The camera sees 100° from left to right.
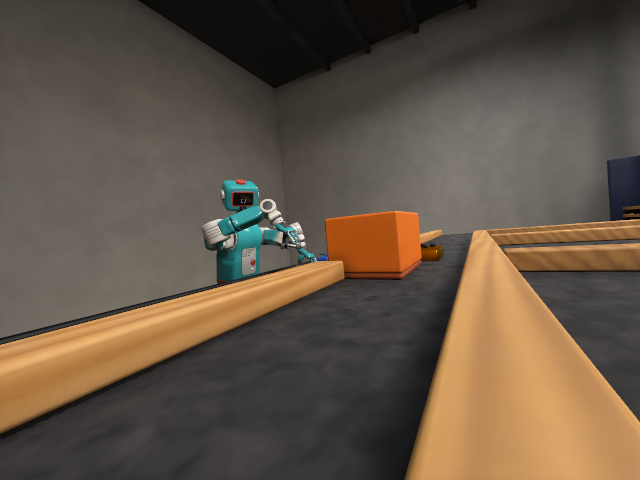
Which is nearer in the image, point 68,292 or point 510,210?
point 68,292

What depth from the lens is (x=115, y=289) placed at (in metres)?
3.443

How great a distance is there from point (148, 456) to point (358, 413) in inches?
6.46

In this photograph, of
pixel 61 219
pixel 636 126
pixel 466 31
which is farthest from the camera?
pixel 466 31

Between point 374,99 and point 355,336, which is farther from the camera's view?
point 374,99

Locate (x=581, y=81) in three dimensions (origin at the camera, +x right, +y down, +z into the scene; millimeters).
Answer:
(3727, -2259, 3837)

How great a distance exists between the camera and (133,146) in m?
3.732

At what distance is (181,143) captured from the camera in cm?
435.3

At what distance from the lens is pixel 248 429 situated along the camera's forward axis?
8.71 inches

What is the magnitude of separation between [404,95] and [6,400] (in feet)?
19.343

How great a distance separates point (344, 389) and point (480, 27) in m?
6.065

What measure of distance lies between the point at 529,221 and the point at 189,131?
5.688 meters

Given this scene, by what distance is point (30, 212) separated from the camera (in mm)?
2830

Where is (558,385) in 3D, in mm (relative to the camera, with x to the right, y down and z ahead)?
(129, 79, 146)

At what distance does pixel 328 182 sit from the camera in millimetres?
5973

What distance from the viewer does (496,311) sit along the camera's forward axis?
0.882 feet

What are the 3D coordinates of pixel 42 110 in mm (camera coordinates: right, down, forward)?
(-3050, -1423, 2958)

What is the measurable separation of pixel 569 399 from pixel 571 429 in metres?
0.025

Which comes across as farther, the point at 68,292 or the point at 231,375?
the point at 68,292

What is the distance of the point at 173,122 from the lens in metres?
4.258

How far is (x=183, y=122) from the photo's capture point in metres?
4.407

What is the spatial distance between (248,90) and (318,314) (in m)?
6.405

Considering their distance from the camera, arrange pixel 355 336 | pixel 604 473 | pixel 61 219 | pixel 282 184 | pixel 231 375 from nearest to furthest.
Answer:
pixel 604 473 < pixel 231 375 < pixel 355 336 < pixel 61 219 < pixel 282 184
